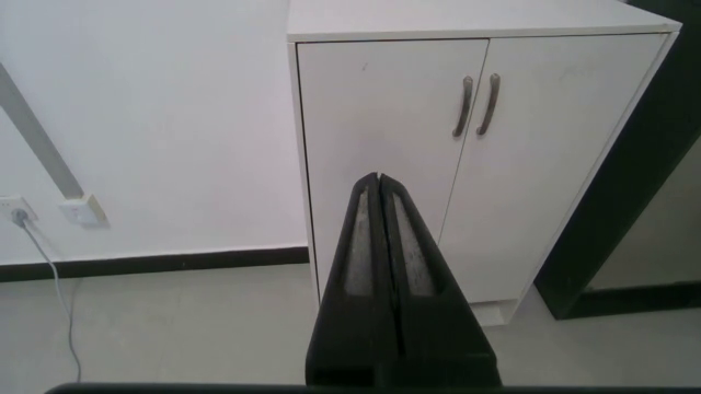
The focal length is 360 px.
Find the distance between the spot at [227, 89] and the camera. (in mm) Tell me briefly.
Roughly 696 millimeters from the viewpoint.
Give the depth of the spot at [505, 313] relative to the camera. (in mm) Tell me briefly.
Depth: 898 millimeters.
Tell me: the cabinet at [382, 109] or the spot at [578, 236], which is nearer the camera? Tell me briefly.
The cabinet at [382, 109] is the nearer one.
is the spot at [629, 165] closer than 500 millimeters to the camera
no
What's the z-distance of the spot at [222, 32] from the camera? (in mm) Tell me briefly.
Roughly 628 millimeters from the viewpoint.
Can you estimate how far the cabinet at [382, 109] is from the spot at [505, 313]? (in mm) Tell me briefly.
roughly 691 millimeters
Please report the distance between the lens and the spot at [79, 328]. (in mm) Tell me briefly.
Approximately 916 millimeters.
